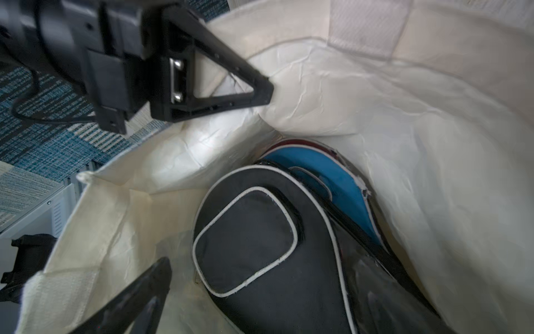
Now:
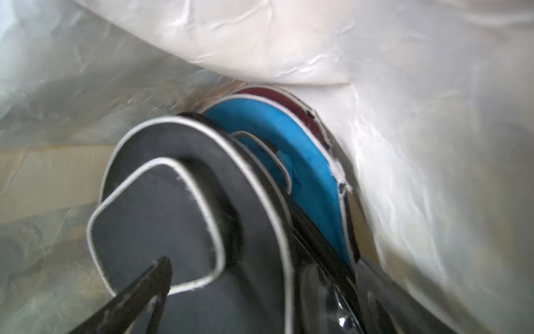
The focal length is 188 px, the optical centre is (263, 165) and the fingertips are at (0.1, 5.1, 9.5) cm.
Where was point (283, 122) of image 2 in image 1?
[319, 158]
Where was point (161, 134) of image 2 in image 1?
[245, 175]
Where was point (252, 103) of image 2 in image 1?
[297, 149]
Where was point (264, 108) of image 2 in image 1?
[306, 151]
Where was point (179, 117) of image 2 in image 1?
[257, 164]
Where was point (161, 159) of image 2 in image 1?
[253, 188]
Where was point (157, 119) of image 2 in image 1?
[243, 167]
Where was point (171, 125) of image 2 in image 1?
[252, 169]
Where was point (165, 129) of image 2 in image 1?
[248, 172]
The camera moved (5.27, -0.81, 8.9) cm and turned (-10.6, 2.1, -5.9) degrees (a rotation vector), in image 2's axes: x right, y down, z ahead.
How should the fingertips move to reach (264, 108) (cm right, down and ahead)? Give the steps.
In image 1: (306, 151)
Lens distortion: small
With the camera's turn undone = (306, 151) rotated by (10.6, -2.1, 5.9) degrees = (303, 120)
Shift in x = 303 − 264 = 39 px
Pixels from centre = 303 − 263 = 40 px
Depth = (focal length × move right − pixels from centre × move ahead) ÷ shift = (188 × 5.27 − 40 × 8.9) ÷ 39 = (990.76 − 356) ÷ 39 = 634.76 ÷ 39 = 16.3 cm
Right of the camera ≈ 0.1 cm
Down from the camera ≈ -4.6 cm
From the fingertips = (right, down, depth) − fingertips = (0.1, -4.6, 16.3) − (0.1, 5.1, 9.5) = (0.0, -9.7, 6.8) cm
If I closed now, would that point be between the fingertips? no
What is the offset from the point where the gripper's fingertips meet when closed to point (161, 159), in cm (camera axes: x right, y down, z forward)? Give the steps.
In image 1: (253, 188)
Lens distortion: small
With the camera's turn undone = (253, 188) rotated by (10.6, -2.1, 5.9) degrees = (246, 152)
Shift in x = 246 − 161 = 85 px
Pixels from centre = 246 − 263 = -17 px
Depth = (focal length × move right − pixels from centre × move ahead) ÷ shift = (188 × 5.27 − (-17) × 8.9) ÷ 85 = (990.76 − (-151.3)) ÷ 85 = 1142.06 ÷ 85 = 13.4 cm
Right of the camera = (x − centre x) × depth ÷ focal length = (161 − 263) × 13.4 ÷ 188 = -7.3 cm
Down from the camera = (y − centre y) × depth ÷ focal length = (159 − 165) × 13.4 ÷ 188 = -0.4 cm
From the fingertips = (right, down, depth) − fingertips = (-7.3, -0.4, 13.4) − (0.1, 5.1, 9.5) = (-7.4, -5.5, 3.9) cm
If I closed now, would that point be between the fingertips? no
